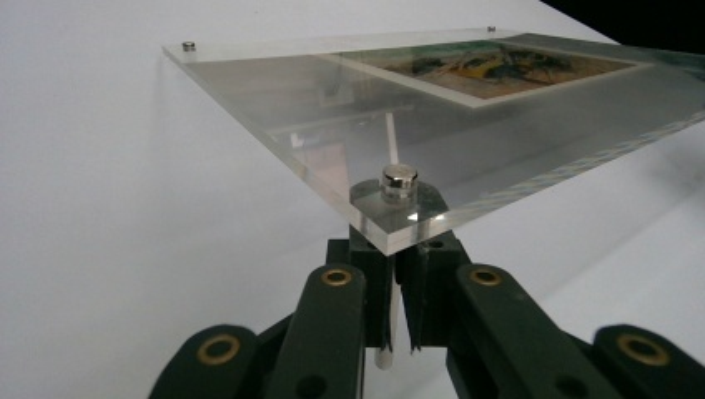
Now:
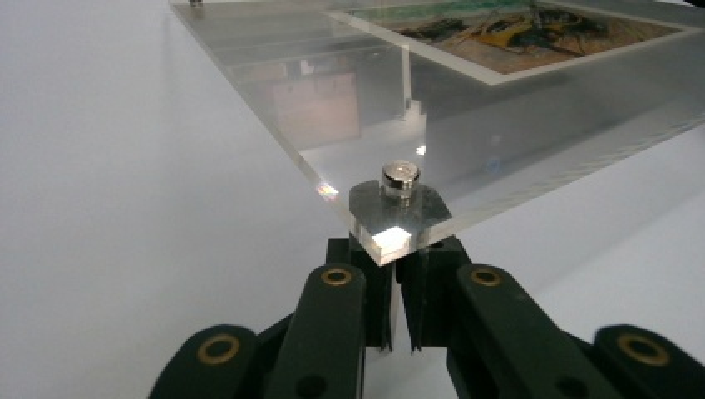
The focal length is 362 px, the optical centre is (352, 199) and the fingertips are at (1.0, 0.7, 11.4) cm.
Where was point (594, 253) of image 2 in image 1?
[555, 282]
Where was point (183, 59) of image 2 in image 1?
[175, 97]
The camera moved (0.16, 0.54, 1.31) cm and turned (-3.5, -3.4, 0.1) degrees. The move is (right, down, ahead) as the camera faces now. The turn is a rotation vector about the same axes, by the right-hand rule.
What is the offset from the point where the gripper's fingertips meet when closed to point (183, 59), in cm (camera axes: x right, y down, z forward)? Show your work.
Match in image 1: (175, 97)
Lens distortion: small, but the point shifts too little to triangulate reliably
Depth ≈ 20.3 cm
Right of the camera ≈ -9.6 cm
Down from the camera ≈ -8.0 cm
From the fingertips = (right, down, depth) - fingertips = (-9.6, -8.0, 20.3) - (1.0, 0.7, 11.4) = (-10.6, -8.7, 8.9) cm
Between the fingers? no
